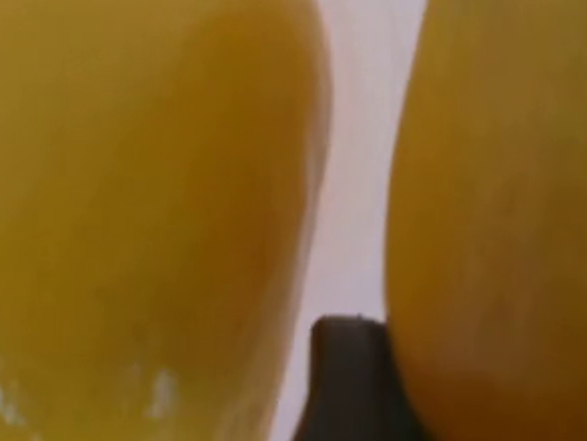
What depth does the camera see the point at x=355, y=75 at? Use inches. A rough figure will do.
7 inches

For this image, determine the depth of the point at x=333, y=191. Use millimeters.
193 millimeters

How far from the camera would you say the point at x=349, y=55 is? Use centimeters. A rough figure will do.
19 centimeters

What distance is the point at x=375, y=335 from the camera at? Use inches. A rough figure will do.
4 inches

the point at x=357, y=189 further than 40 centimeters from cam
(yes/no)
No

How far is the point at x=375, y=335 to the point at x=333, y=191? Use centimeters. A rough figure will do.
8 centimeters

